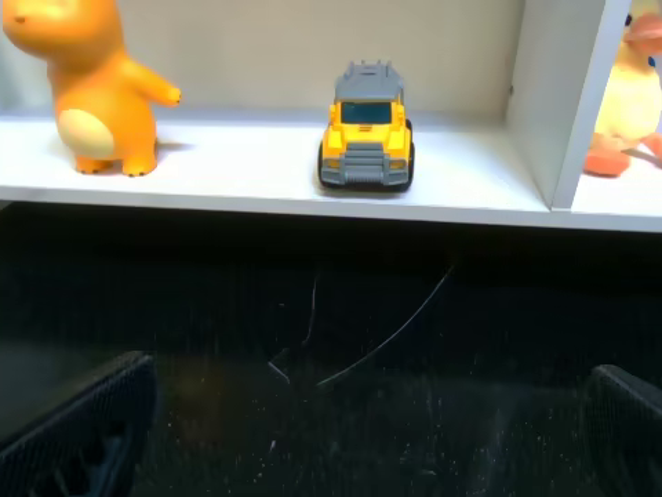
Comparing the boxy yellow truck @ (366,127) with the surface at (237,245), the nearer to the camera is the boxy yellow truck @ (366,127).
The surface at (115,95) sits 12.4 inches from the camera.
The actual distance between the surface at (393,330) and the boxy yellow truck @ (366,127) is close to 5.6 inches.
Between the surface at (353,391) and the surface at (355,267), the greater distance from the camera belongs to the surface at (355,267).
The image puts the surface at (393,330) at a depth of 12.6 inches.
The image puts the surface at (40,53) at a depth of 11.3 inches.
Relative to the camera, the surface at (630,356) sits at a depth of 11.4 inches.
